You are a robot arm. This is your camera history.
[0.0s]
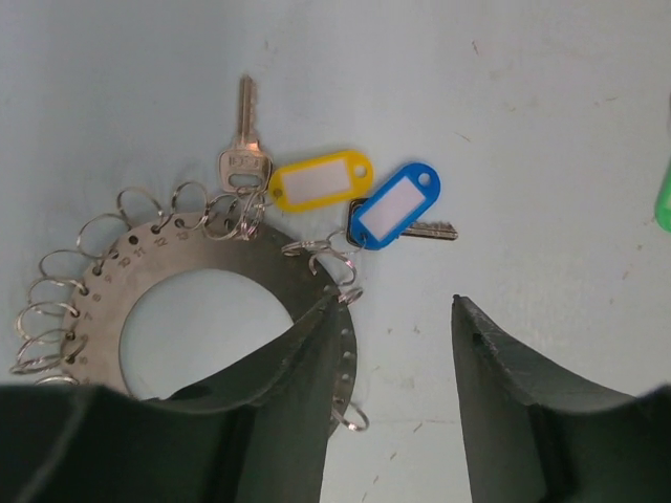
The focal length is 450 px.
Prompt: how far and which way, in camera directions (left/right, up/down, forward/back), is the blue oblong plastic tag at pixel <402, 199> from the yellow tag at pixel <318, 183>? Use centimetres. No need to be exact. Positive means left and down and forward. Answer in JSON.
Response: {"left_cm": -4, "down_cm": 1, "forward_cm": 0}

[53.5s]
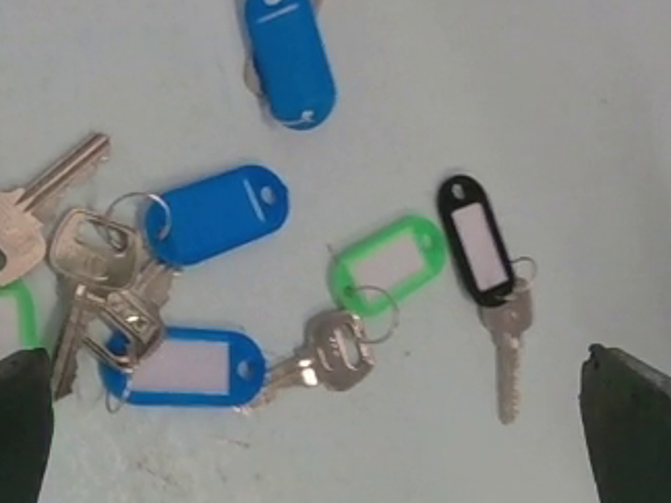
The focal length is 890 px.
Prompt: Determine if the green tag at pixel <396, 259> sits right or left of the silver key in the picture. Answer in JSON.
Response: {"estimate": "right"}

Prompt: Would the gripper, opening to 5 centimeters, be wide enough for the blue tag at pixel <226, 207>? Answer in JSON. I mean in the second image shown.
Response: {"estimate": true}

